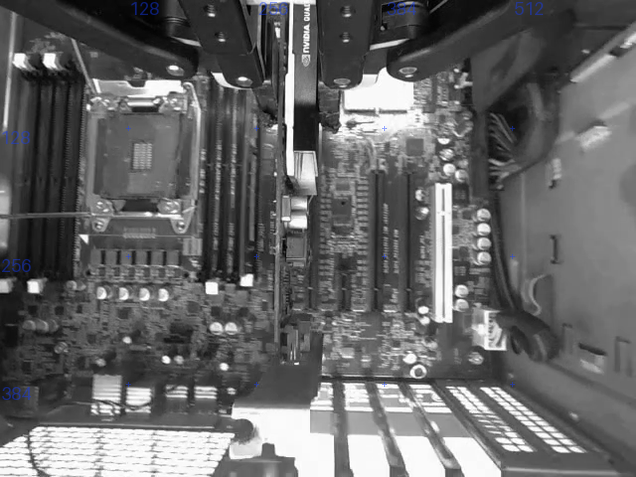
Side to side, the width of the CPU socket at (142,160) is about 0.078 metres.
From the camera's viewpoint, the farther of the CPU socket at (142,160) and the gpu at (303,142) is the CPU socket.
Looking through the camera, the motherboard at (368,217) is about 0.256 metres away.
